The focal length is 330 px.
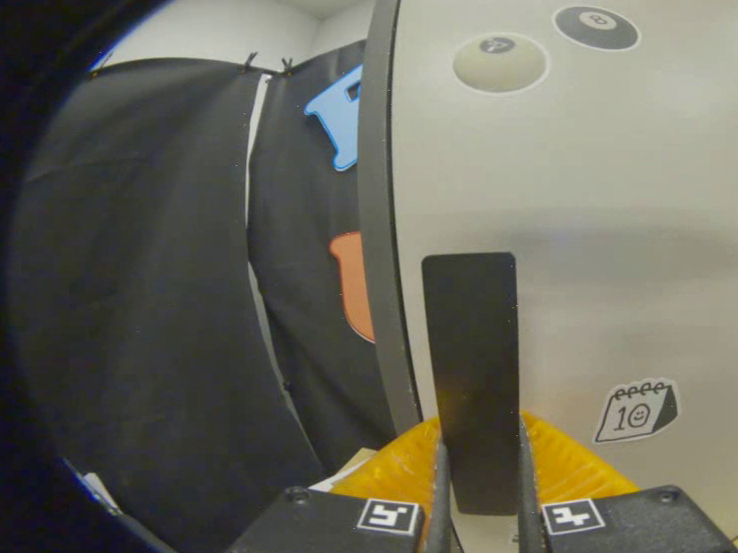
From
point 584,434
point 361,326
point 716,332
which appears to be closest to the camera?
point 716,332

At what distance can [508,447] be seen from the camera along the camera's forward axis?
0.325ft

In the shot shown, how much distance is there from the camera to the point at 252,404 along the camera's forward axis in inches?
32.90

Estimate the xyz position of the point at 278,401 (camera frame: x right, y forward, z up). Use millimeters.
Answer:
(-290, 880, -398)

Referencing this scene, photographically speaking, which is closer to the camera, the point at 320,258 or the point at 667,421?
the point at 667,421

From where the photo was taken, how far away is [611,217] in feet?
0.33

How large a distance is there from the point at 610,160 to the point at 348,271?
666 millimetres

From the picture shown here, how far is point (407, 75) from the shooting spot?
0.422 feet

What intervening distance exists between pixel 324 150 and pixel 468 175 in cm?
76.8

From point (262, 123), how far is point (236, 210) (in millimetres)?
339

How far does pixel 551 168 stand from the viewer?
4.22 inches

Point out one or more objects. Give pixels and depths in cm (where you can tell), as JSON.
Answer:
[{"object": "white wall", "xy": [230, 27]}, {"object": "shoe cabinet door", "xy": [629, 227], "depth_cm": 9.6}, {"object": "flat black handle", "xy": [471, 365], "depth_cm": 10.2}]

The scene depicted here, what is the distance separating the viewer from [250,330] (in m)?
0.87

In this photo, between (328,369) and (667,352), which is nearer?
(667,352)

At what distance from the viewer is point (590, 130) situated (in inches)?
3.81

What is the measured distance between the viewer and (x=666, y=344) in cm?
9.4

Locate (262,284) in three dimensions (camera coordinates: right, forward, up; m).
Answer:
(-0.301, 0.889, -0.020)

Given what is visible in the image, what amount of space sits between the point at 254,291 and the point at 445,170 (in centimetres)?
85.4
